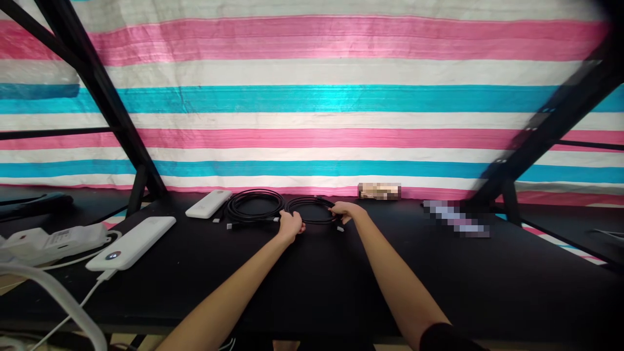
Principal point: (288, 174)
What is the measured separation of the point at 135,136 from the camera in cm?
42.7

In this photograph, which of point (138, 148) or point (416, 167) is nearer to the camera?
point (138, 148)

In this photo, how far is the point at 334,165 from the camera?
0.50 metres

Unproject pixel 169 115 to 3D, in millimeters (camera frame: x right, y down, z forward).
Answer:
(-326, -213, 416)

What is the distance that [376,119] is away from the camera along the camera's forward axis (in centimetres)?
40.7

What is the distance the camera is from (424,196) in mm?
554

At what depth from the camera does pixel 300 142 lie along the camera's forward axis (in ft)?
1.48

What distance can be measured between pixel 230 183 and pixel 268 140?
0.26 metres

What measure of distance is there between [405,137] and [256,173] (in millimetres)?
471

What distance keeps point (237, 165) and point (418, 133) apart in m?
0.56

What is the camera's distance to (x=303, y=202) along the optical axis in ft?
1.68

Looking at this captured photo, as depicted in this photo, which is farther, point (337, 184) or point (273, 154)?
point (337, 184)

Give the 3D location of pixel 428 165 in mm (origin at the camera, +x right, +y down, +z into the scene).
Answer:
(452, -41, 496)

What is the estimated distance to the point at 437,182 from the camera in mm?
529

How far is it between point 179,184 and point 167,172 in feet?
0.21

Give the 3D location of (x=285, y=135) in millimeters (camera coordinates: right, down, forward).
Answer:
(-9, -152, 438)

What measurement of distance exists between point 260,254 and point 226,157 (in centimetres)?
36.0

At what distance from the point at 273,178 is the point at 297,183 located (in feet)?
0.30

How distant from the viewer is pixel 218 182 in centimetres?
54.9

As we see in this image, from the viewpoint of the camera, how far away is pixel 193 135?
43.1cm

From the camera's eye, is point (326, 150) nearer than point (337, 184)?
Yes
